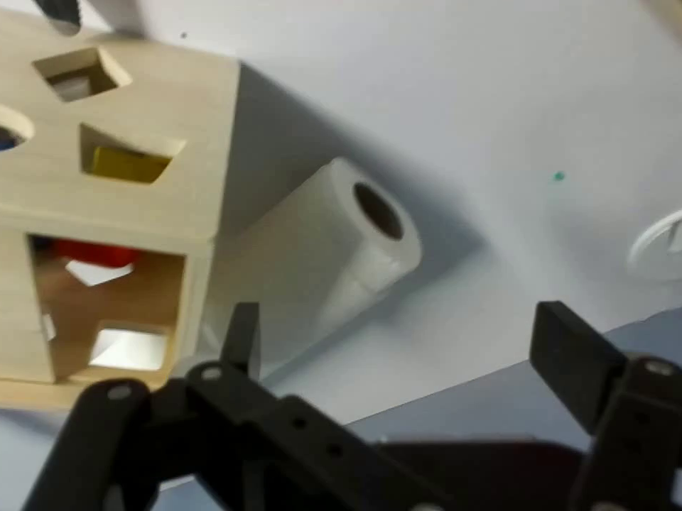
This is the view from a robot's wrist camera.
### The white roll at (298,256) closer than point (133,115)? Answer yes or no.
no

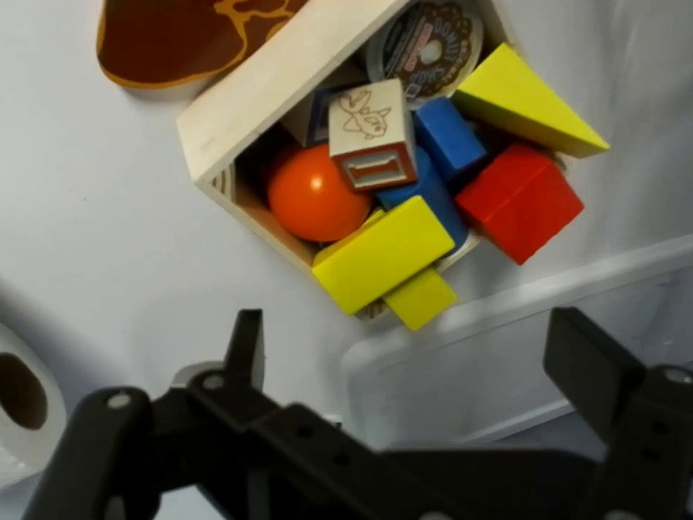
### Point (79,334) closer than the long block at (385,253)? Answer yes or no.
no

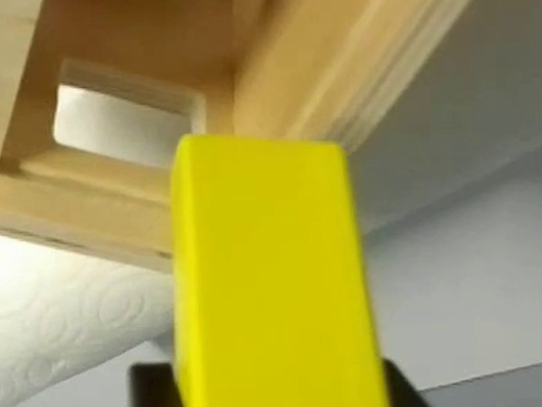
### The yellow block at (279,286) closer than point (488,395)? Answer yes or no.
yes

